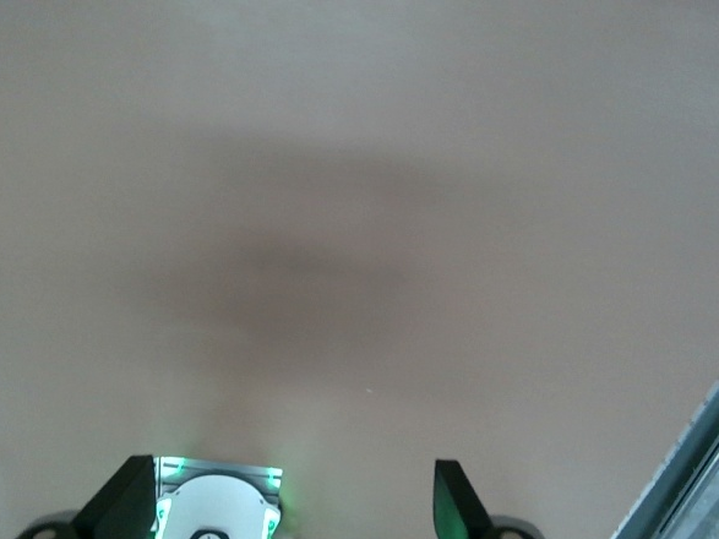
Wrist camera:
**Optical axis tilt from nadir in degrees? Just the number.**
24

